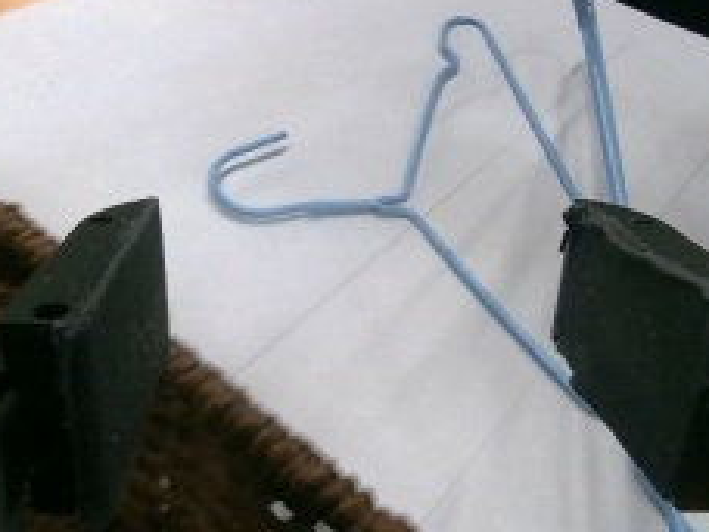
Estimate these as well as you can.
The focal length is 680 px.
Q1. What distance is the spot at <82, 213> from the camera at (centimeters)? Round it. Format: JSON
A1. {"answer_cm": 32}

Q2. Can you tell how far the spot at <160, 135> is from the camera (centimeters)? Round it. Format: JSON
A2. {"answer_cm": 36}

Q3. does the spot at <651, 178> exceed 32 cm in distance from the camera
Format: JSON
A3. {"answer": true}

Q4. In three-dimensional space, how far apart are the spot at <268, 163> and the spot at <185, 79> (centimeters)? Round it. Format: JSON
A4. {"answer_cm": 9}

Q5. Which object, the spot at <393, 402> or the spot at <178, 462>, has more distance to the camera? Format: JSON
A5. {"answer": "spot at <393, 402>"}

Q6. Determine whether the spot at <268, 163> is positioned at a distance of less than 20 cm from the camera. Format: JSON
A6. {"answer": false}

Q7. Estimate the distance that separates the spot at <393, 402> and the spot at <651, 178>. Use centimeters. Round it. Format: JSON
A7. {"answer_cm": 23}

Q8. Say the depth of the spot at <185, 79>. Use centimeters. Round it. Format: JSON
A8. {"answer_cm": 40}

